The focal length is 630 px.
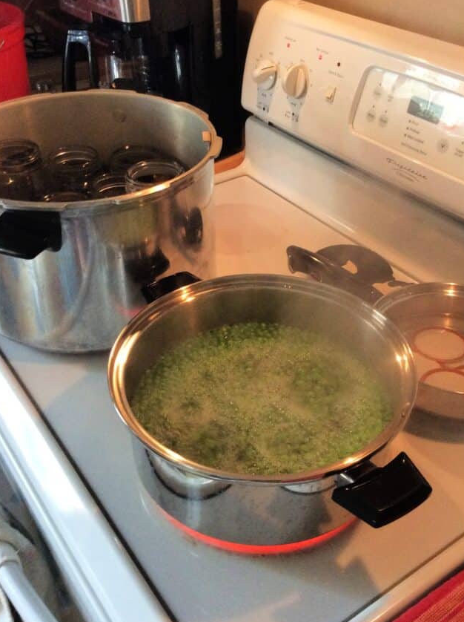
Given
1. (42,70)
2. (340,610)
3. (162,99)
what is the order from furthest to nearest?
(42,70), (162,99), (340,610)

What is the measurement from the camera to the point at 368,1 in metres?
0.83

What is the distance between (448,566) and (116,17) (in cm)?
81

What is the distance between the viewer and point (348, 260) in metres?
0.78

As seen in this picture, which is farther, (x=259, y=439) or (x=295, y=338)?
(x=295, y=338)

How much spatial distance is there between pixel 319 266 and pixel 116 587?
42cm

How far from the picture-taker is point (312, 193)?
2.96ft

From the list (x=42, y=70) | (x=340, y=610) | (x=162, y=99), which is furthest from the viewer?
(x=42, y=70)

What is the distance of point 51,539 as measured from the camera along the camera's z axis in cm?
55

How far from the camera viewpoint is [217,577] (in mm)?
480

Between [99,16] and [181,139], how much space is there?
31 cm

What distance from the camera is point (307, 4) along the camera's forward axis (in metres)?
0.83

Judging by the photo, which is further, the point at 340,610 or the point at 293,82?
the point at 293,82

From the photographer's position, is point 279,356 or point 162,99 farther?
point 162,99

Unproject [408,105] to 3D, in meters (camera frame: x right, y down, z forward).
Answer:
(0.20, -0.23, 0.69)

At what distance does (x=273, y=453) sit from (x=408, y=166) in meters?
0.39

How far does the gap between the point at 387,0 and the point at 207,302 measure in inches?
19.6

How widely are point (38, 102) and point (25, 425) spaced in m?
0.40

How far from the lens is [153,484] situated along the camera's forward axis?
49 centimetres

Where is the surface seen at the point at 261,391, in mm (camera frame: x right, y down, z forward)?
(26, 70, 553)

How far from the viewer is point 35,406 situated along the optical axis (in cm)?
63

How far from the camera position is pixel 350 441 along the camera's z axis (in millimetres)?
499

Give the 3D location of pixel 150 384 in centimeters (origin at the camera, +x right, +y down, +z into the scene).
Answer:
(-7, 6, 56)
